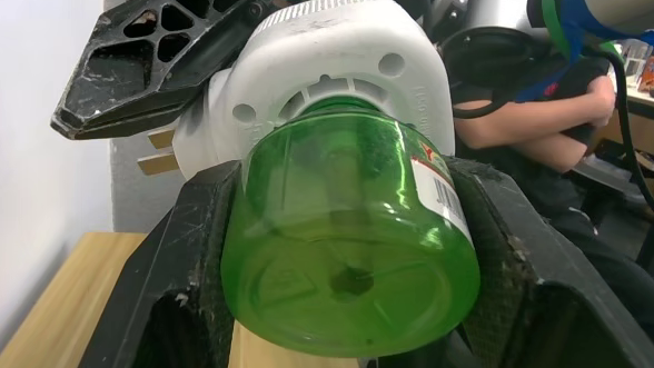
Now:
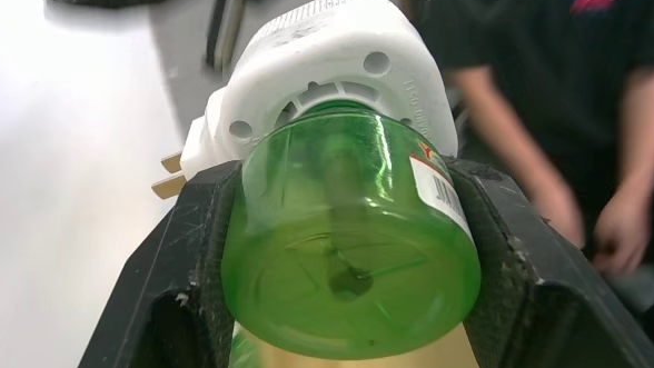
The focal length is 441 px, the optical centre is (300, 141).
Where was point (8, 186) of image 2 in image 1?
out of view
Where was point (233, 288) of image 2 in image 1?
on the gripper
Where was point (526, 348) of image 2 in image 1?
on the gripper
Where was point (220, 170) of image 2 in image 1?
on the gripper
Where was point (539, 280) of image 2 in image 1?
on the gripper
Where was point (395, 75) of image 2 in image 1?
moved
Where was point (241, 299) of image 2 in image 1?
on the gripper
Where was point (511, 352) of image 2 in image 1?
on the gripper
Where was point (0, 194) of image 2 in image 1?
out of view
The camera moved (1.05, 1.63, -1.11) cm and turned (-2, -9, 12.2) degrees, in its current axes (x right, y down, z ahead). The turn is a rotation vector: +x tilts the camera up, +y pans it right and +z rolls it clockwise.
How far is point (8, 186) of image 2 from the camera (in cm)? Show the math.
Match in image 1: out of view, so can't triangulate
Estimated depth ≈ 29.1 cm
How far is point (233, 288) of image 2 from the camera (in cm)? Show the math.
Match in image 1: it moves with the camera, so can't triangulate
Estimated depth ≈ 7.7 cm
